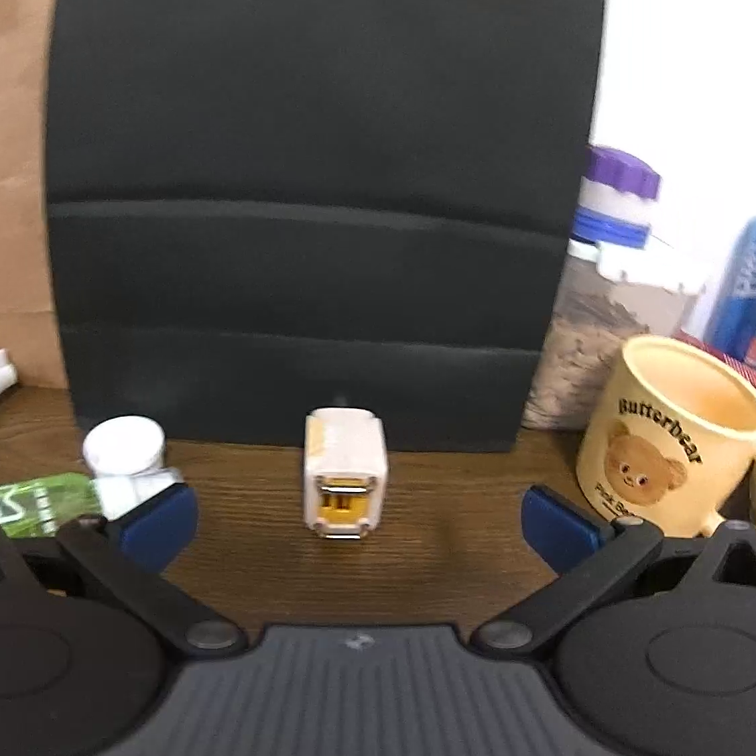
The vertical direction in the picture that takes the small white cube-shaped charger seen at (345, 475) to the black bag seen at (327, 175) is up.
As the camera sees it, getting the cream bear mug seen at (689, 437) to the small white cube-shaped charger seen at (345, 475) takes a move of 16.0 centimeters to the left, 1.2 centimeters down and 0.9 centimeters forward.
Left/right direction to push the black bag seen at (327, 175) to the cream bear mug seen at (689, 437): right.
